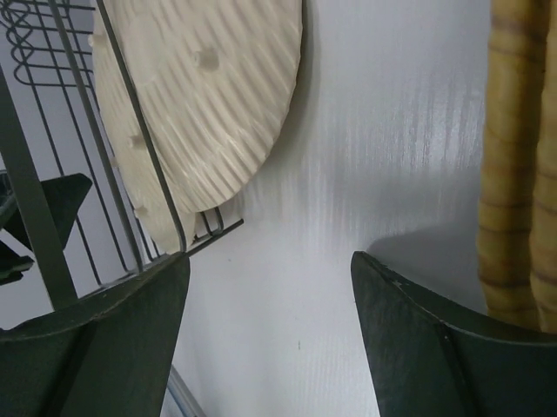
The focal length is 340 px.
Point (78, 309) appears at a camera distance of 8 centimeters.
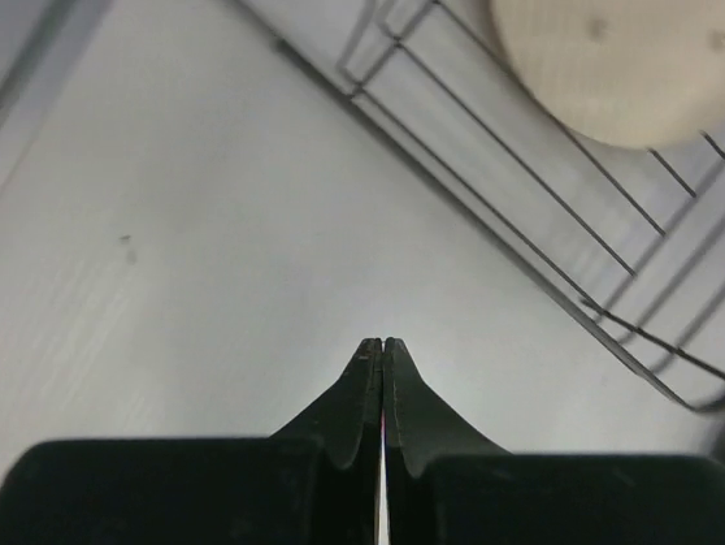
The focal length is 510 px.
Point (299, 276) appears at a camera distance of 27 centimeters.
